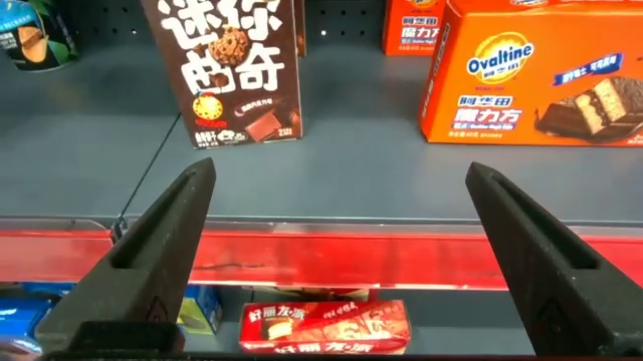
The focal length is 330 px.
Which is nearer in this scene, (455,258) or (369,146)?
(455,258)

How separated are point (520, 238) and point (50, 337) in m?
0.110

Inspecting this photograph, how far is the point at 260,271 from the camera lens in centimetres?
22.8

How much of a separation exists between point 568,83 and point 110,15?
49.4cm

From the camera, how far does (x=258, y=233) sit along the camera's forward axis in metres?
0.217

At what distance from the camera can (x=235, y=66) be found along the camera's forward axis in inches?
8.82

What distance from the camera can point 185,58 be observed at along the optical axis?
0.705 ft

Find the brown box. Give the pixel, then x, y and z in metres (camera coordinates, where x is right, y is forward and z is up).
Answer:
(236, 70), at (-0.056, 0.227, 0.075)

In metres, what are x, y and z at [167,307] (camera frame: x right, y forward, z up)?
(-0.038, 0.084, -0.033)

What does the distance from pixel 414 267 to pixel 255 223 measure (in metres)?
0.110

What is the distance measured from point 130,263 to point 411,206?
0.188 m

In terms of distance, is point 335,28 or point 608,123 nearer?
point 608,123

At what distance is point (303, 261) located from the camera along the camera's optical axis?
222 mm

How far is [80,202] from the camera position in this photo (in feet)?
0.776

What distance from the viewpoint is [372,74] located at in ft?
1.203

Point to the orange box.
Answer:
[532,70]

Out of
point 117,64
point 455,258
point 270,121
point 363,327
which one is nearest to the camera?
point 455,258

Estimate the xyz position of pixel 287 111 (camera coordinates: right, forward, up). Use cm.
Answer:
(-2.3, 25.9, 5.3)

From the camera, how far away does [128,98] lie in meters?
0.324
